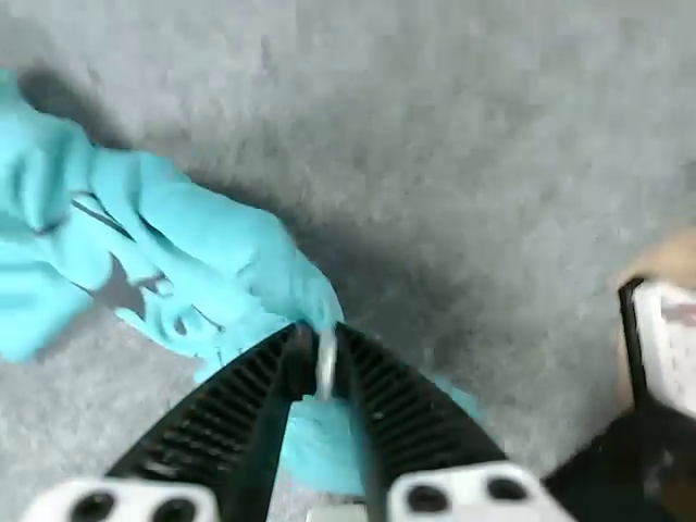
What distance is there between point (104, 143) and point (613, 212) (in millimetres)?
287

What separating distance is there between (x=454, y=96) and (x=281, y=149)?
0.331 ft

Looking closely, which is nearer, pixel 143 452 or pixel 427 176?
pixel 143 452

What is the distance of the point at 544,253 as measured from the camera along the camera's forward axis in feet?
0.857

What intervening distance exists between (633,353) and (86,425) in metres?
0.287

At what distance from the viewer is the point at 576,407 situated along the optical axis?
9.87 inches

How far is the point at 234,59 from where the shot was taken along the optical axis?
0.290 meters

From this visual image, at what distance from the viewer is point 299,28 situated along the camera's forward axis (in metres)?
0.287

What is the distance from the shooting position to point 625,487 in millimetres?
224

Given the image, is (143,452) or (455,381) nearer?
(143,452)

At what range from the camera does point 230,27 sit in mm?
292

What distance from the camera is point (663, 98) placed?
10.36 inches

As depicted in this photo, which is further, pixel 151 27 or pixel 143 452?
pixel 151 27

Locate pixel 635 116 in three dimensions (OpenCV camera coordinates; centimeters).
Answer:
(16.0, -7.3, 26.4)

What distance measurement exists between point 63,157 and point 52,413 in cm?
15.2

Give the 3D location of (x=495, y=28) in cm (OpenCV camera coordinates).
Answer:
(8.9, -12.5, 27.6)

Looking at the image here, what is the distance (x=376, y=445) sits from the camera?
0.087m

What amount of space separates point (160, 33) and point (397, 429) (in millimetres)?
287

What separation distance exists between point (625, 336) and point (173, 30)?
302 millimetres

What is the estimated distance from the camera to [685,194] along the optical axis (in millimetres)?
257

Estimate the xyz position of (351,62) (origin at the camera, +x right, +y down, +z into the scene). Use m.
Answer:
(0.009, -0.109, 0.282)
